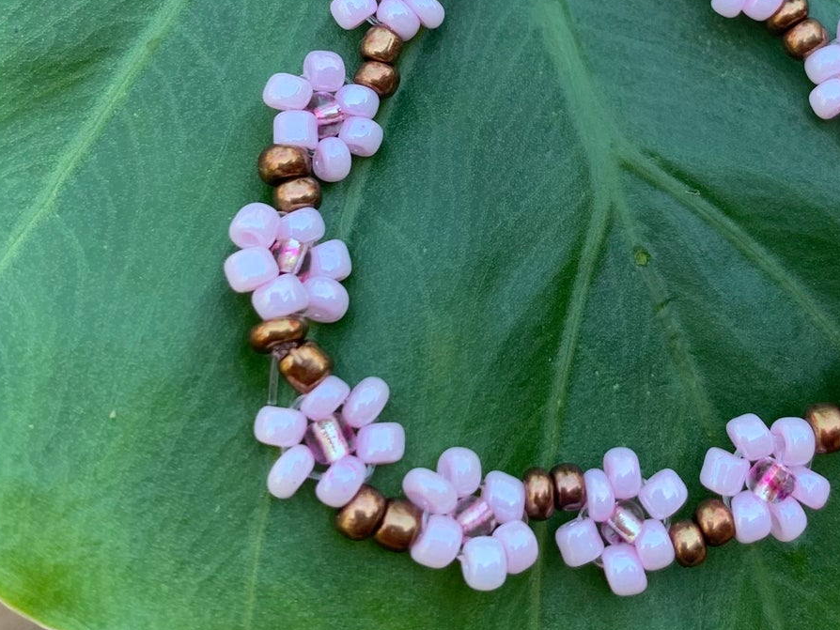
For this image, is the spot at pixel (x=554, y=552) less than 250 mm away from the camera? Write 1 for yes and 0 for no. 1
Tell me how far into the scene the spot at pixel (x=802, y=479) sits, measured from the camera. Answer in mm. about 155 mm
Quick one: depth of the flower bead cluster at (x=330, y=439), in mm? about 150 mm
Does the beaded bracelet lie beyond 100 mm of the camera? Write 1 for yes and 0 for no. 1
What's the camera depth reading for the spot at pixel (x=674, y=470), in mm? about 158 mm
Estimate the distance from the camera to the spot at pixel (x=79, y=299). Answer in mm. about 150 mm
